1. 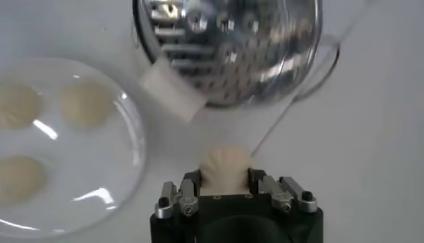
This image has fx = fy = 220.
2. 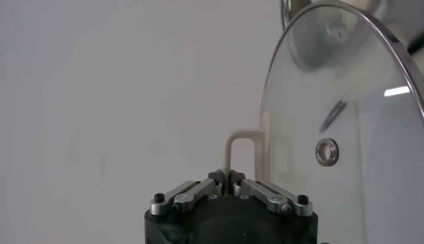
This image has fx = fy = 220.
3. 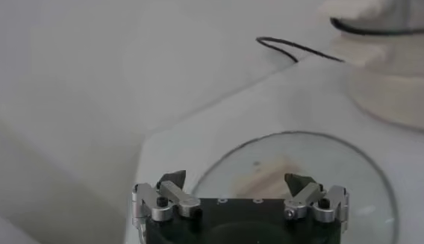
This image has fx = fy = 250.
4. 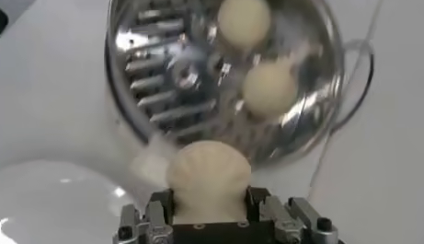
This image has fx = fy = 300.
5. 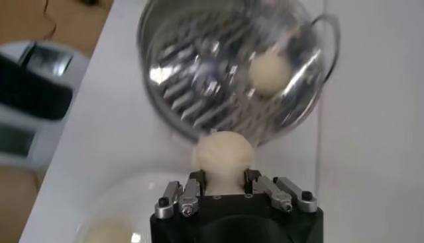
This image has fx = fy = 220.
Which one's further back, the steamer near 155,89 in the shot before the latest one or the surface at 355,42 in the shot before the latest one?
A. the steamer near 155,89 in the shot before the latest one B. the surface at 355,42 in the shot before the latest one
B
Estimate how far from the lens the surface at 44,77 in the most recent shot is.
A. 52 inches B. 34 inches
B
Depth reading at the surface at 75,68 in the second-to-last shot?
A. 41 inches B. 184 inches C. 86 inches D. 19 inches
D
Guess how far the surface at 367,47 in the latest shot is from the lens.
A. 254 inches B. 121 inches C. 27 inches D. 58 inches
C
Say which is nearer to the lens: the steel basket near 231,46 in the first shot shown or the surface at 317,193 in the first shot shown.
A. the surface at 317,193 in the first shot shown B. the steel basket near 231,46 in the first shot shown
B
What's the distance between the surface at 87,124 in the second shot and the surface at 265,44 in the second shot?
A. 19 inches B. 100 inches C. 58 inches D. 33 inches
A
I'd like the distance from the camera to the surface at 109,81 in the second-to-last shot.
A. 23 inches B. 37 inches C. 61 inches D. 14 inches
D
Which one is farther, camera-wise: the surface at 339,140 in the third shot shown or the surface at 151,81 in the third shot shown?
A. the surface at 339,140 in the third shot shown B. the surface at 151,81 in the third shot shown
B
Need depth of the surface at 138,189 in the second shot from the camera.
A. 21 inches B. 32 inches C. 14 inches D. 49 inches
A
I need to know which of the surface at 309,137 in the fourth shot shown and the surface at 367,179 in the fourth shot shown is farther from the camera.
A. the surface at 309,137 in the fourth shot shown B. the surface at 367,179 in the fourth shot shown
B
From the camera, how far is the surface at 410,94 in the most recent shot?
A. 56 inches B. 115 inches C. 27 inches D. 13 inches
C
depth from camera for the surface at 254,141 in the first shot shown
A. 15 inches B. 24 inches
B
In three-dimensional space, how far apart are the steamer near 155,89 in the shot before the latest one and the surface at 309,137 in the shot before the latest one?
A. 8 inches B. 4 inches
A
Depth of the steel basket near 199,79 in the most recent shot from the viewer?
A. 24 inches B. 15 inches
B
